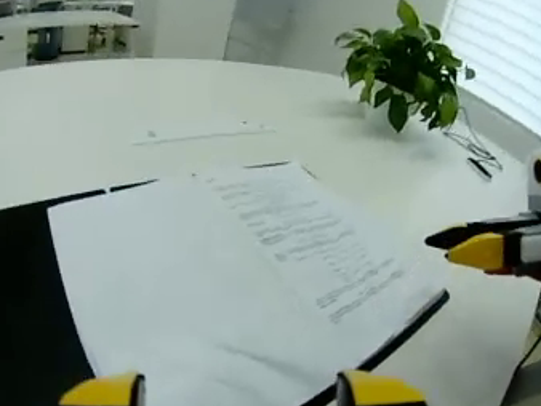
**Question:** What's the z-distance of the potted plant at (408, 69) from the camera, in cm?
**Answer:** 80.5cm

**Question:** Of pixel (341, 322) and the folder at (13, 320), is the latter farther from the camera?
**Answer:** no

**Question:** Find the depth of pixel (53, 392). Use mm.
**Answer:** 169mm

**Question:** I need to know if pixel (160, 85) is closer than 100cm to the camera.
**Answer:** yes

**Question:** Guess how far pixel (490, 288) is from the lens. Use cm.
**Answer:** 41.0cm

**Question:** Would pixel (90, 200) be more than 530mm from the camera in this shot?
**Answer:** no

